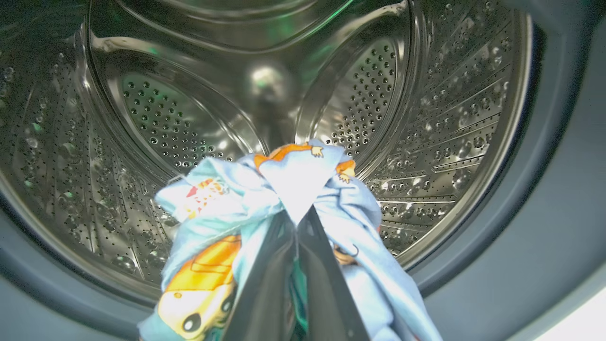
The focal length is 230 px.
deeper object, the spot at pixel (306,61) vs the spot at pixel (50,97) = The spot at pixel (306,61).
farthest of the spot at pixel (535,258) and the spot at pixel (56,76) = The spot at pixel (56,76).
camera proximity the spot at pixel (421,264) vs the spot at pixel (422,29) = The spot at pixel (421,264).
